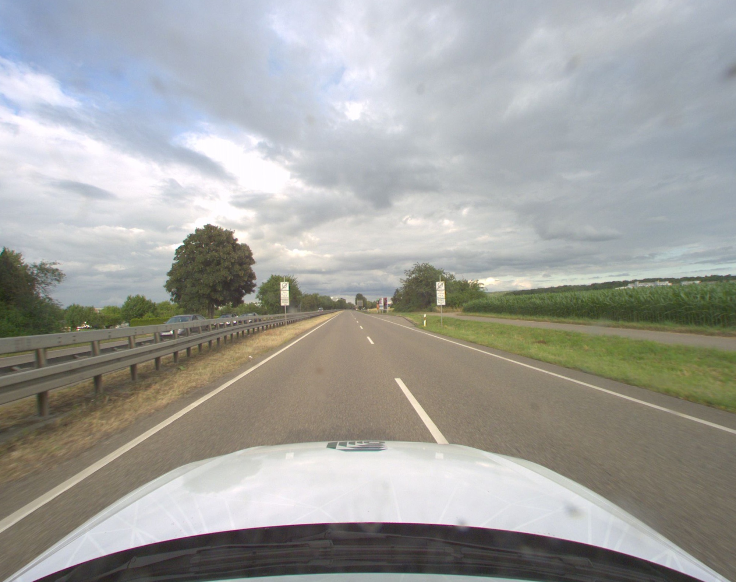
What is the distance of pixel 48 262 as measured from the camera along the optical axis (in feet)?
70.1

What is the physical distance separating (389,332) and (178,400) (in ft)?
58.1

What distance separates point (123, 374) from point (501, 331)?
18.5m

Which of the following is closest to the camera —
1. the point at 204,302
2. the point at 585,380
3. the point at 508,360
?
the point at 585,380

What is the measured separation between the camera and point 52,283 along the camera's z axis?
69.3ft

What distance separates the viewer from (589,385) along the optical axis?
6961 millimetres

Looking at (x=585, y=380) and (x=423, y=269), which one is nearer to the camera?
(x=585, y=380)

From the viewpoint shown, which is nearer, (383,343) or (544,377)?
(544,377)

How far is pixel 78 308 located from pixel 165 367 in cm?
6825

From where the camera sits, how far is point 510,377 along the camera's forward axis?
25.5 ft

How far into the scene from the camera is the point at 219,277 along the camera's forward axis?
1769 inches

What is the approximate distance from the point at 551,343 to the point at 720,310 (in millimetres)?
6460

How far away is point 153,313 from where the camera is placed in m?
75.8

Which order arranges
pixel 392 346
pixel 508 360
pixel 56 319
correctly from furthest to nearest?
1. pixel 56 319
2. pixel 392 346
3. pixel 508 360

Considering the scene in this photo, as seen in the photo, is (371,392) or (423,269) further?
(423,269)

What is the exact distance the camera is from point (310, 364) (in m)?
9.73

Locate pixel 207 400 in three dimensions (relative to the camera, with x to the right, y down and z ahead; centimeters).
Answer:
(-277, 184, 591)

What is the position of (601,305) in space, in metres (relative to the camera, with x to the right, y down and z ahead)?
(13.25, 0.81, 21.04)

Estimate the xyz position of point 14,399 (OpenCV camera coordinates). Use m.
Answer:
(-4.13, 1.24, 3.91)

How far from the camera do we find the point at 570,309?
24046mm

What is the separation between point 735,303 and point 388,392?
15.8 metres

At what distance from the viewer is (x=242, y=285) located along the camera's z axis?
48.2m

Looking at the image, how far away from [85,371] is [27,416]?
893 millimetres
